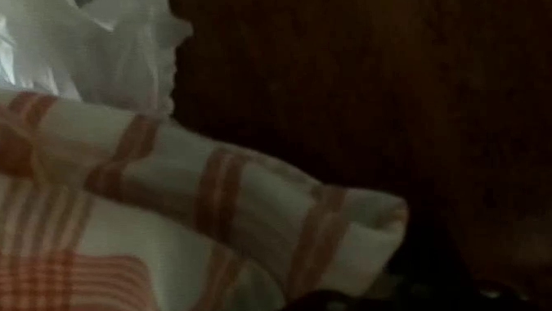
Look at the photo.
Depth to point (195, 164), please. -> 14.8 centimeters
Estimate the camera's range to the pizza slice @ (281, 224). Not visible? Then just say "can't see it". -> can't see it
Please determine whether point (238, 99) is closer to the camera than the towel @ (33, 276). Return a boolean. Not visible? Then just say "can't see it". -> false
